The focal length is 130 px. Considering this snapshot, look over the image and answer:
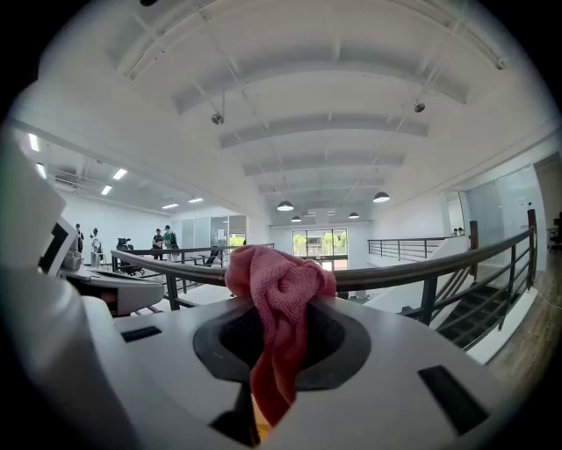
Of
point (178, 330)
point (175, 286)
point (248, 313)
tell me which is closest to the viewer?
point (178, 330)

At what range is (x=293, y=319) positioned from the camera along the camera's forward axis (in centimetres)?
7.8

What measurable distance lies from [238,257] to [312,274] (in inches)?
2.33

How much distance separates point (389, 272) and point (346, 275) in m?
0.18

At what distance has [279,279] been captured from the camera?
0.277 feet

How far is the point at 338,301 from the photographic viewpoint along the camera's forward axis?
0.257 feet

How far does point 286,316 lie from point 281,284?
22mm

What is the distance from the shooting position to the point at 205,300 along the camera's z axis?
2468mm

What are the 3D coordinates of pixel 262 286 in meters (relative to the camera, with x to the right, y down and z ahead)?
(-0.014, 0.039, 0.081)

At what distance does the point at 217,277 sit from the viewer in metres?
0.55

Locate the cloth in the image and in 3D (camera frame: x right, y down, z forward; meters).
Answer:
(276, 289), at (-0.005, 0.041, 0.081)

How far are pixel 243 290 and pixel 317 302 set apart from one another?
0.06 m

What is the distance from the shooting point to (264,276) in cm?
8.2

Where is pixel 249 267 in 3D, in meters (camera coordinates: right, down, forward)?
(-0.027, 0.033, 0.101)

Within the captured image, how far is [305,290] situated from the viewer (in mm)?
82

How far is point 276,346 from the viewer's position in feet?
0.26

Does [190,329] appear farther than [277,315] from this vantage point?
No

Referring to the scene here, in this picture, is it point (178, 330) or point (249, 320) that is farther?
point (249, 320)
